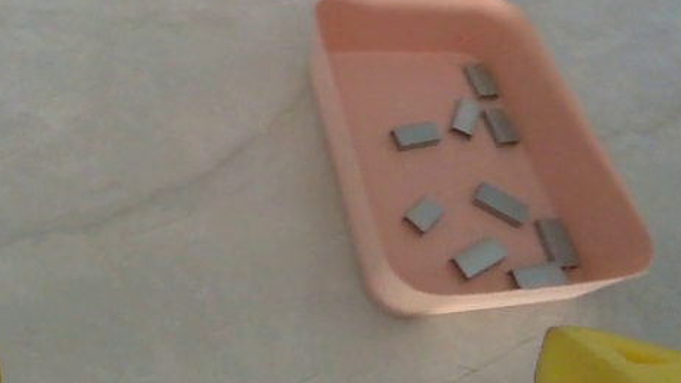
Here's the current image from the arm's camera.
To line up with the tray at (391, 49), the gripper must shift right.
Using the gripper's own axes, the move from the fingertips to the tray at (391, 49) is 81 mm right, 37 mm down and 284 mm forward.
